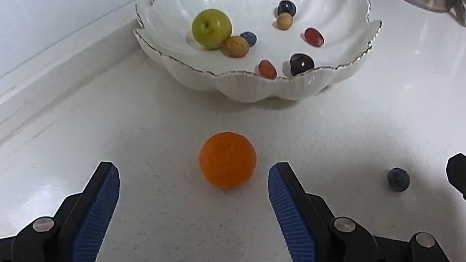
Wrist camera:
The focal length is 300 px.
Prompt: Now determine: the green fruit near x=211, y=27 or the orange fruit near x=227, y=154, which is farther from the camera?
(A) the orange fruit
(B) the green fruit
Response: B

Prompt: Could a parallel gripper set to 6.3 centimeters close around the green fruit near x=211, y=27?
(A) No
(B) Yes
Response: B

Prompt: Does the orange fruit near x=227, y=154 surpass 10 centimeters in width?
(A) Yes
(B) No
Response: B

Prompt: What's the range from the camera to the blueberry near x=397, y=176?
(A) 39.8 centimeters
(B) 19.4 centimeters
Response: B

